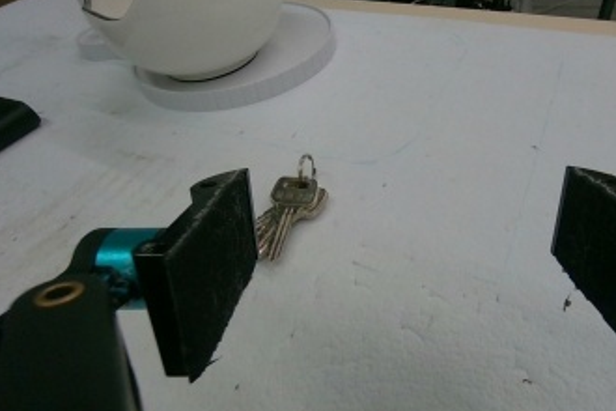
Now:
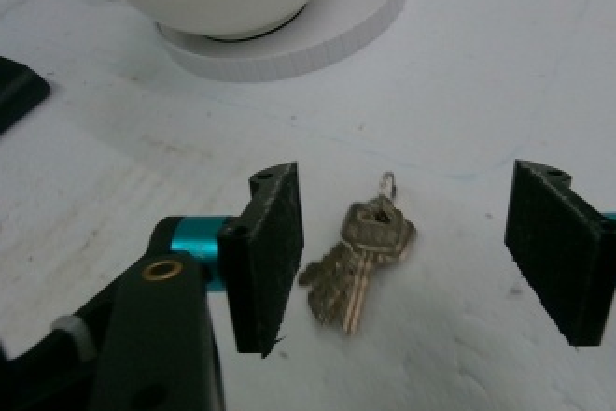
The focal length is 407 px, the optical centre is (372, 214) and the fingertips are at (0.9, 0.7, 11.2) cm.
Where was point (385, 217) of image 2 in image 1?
[304, 185]
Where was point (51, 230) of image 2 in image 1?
[34, 218]
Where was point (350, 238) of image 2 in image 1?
[277, 199]
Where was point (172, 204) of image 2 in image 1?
[139, 193]
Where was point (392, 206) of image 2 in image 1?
[309, 178]
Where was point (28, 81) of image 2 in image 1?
[23, 114]
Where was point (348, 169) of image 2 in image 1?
[281, 162]
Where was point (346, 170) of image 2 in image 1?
[280, 163]
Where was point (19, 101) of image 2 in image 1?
[13, 129]
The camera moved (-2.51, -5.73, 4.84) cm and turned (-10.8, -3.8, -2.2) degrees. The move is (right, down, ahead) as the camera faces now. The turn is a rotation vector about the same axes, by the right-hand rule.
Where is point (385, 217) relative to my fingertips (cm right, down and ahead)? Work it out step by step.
In image 1: (304, 185)
Lens distortion: small
Without the rotation = (304, 185) rotated by (10.8, 3.8, 2.2) degrees = (332, 104)
Shift in y = 104 - 217 = -113 px
Pixels from centre = 104 - 214 = -110 px
Depth = (focal length × move down - pixels from centre × move ahead) / shift = (407 × (-5.73) - (-110) × 4.84) / (-113) = (-2332.11 - (-532.4)) / (-113) = -1799.71 / (-113) = 15.9 cm
Right of the camera = (x - centre x) × depth / focal length = (385 - 372) × 15.9 / 407 = 0.5 cm
Down from the camera = (y - centre y) × depth / focal length = (217 - 214) × 15.9 / 407 = 0.1 cm
From the fingertips = (right, down, depth) - fingertips = (0.5, 0.1, 15.9) - (0.9, 0.7, 11.2) = (-0.4, -0.6, 4.7) cm
Between the fingers? no
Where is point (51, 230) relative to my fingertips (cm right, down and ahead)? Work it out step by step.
In image 1: (34, 218)
Lens distortion: small
Without the rotation = (34, 218) rotated by (10.8, 3.8, 2.2) degrees = (73, 130)
Shift in y = 130 - 230 = -100 px
Pixels from centre = 130 - 214 = -84 px
Depth = (focal length × move down - pixels from centre × move ahead) / shift = (407 × (-5.73) - (-84) × 4.84) / (-100) = (-2332.11 - (-406.56)) / (-100) = -1925.55 / (-100) = 19.3 cm
Right of the camera ≈ -15.4 cm
Down from the camera ≈ 0.8 cm
From the fingertips = (right, down, depth) - fingertips = (-15.4, 0.8, 19.3) - (0.9, 0.7, 11.2) = (-16.3, 0.1, 8.1) cm
Between the fingers? no
